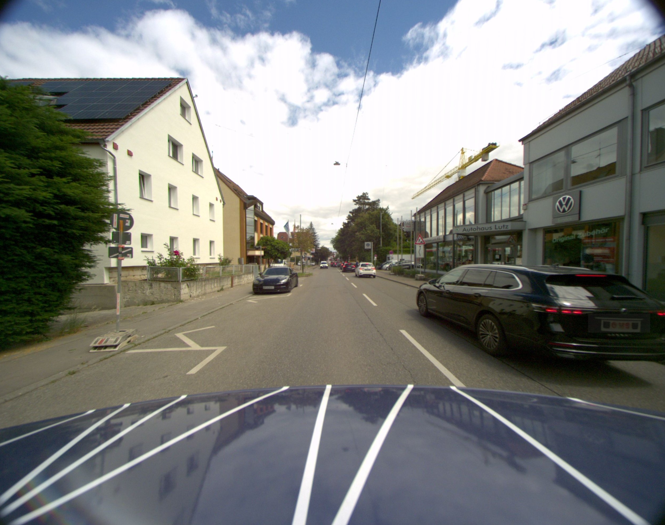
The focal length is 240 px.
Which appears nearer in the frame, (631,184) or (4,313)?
(4,313)

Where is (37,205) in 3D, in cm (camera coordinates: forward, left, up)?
(383, 475, 91)

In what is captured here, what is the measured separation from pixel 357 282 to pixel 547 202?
1058cm

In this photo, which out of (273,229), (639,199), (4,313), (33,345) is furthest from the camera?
(273,229)

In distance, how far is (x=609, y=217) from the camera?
29.7 ft

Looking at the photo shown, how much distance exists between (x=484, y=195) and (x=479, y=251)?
11.9 feet

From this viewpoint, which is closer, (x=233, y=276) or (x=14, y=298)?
(x=14, y=298)

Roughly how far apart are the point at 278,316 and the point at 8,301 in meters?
5.32

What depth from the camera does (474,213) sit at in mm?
16366

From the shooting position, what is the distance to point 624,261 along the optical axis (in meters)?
8.30

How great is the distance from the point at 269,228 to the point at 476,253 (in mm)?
26414

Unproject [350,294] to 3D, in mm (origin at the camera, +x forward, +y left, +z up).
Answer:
(10767, -795, -1439)

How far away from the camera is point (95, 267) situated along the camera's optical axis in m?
5.20

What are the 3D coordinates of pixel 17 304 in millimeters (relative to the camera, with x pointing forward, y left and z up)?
(4129, 5504, -742)

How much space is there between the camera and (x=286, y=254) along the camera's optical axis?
28366mm

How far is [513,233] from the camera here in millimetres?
18146

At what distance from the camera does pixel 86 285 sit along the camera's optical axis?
17.5 ft

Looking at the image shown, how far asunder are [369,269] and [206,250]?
13715 millimetres

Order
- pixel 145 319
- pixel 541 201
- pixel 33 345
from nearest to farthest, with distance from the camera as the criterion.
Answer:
1. pixel 33 345
2. pixel 145 319
3. pixel 541 201

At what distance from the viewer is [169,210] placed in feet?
42.1

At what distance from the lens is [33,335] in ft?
14.5

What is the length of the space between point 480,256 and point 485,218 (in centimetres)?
253

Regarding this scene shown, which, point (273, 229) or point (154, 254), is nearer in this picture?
point (154, 254)
